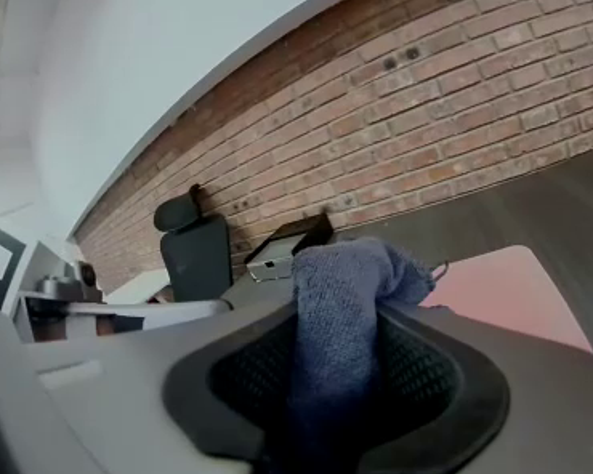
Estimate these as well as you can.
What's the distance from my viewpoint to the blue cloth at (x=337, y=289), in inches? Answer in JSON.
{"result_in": 3.8}
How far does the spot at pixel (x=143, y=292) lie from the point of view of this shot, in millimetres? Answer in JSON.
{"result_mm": 1358}
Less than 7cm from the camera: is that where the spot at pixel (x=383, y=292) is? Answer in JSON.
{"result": false}
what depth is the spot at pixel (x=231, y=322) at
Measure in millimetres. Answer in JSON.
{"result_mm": 88}
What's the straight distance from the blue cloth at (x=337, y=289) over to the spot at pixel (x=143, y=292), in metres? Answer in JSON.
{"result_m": 1.584}
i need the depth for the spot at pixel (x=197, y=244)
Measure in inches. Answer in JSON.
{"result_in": 42.8}
